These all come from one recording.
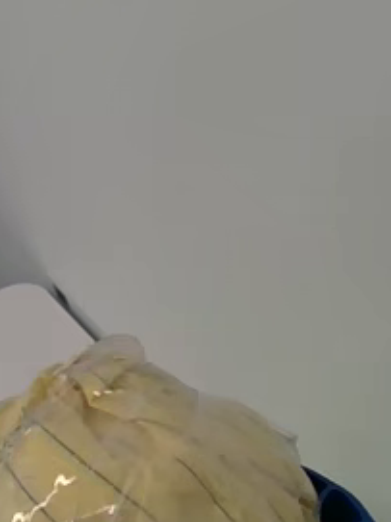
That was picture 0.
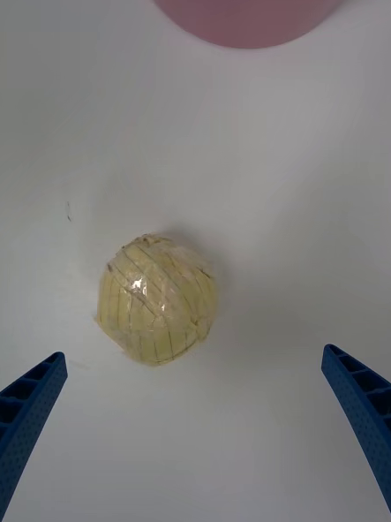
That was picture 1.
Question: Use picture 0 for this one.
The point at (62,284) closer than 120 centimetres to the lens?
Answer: Yes.

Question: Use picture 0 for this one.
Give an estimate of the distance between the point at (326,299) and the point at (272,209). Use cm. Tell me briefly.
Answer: I'd say 5.1 centimetres.

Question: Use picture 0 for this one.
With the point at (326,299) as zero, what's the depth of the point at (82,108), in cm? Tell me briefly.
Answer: The point at (82,108) sits 13.4 centimetres further back.

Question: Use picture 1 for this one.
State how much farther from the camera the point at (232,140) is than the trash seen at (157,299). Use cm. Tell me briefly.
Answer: Just about 5.9 centimetres.

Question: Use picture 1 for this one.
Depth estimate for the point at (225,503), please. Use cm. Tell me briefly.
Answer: The depth is 22.6 centimetres.

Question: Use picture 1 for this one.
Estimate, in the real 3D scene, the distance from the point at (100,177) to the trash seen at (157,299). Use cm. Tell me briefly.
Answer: 10.2 centimetres

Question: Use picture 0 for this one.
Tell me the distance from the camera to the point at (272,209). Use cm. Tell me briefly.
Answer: Somewhere near 37.2 centimetres.

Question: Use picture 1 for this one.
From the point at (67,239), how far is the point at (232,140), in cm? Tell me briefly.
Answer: About 12.5 centimetres.

